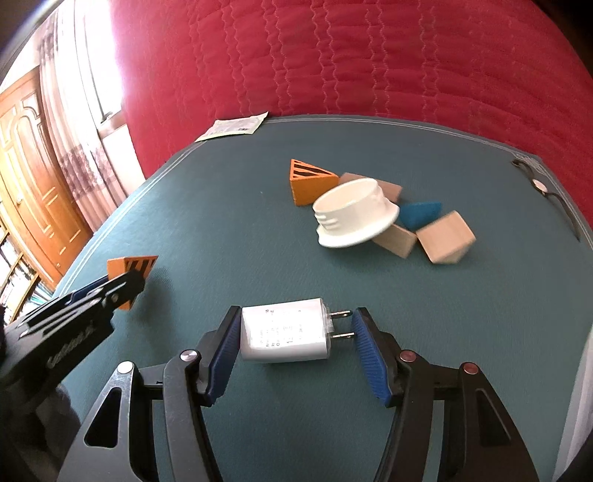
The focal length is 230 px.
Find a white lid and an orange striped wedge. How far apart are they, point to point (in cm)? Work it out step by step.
White lid: at (353, 215), depth ~ 14.4 cm
Orange striped wedge: at (312, 182), depth ~ 19.1 cm
Offset across the image ~ 4.4 cm
Depth offset = 19.1 - 14.4 = 4.7 cm
Distance = sqrt(offset across the image**2 + depth offset**2) = sqrt(4.4**2 + 4.7**2) = 6.4 cm
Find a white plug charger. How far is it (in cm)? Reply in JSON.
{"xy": [285, 334], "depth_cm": 10.6}
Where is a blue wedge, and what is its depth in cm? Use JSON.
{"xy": [421, 213], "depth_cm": 16.3}
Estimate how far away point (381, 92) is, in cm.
33.0
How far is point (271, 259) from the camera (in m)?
0.17
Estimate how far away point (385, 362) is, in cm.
7.2
